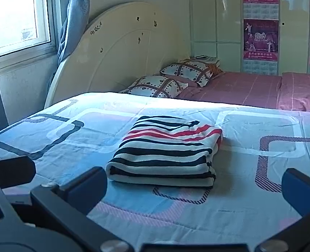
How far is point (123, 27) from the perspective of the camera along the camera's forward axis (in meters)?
1.833

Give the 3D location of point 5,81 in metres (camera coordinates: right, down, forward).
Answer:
(-0.760, -0.209, 1.208)

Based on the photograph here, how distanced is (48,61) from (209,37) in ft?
7.058

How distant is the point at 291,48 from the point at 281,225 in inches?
109.56

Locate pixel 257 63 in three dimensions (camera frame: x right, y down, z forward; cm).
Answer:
(116.4, -72.4, 290.6)

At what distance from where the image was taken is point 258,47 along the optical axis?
9.280 feet

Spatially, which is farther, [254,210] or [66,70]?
[66,70]

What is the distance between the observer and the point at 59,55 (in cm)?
144.6

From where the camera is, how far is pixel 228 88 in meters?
2.104

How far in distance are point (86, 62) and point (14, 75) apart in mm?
457

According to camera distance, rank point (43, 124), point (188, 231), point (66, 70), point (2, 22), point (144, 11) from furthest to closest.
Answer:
point (144, 11) > point (66, 70) > point (2, 22) > point (43, 124) > point (188, 231)

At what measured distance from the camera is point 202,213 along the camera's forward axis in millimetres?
474

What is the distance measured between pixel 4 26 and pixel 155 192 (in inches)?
47.52

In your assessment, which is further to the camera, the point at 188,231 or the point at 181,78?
the point at 181,78

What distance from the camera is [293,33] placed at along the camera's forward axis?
8.439ft

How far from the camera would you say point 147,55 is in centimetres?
220.1

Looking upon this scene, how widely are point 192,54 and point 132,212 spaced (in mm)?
2973

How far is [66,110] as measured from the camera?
3.271 ft

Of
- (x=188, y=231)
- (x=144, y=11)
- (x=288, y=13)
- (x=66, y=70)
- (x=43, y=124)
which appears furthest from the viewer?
(x=288, y=13)

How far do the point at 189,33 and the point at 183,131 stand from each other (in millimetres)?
2666

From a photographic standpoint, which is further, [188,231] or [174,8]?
[174,8]

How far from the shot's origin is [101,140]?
769 mm

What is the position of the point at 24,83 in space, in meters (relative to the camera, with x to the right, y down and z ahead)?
(-0.698, -0.213, 1.309)
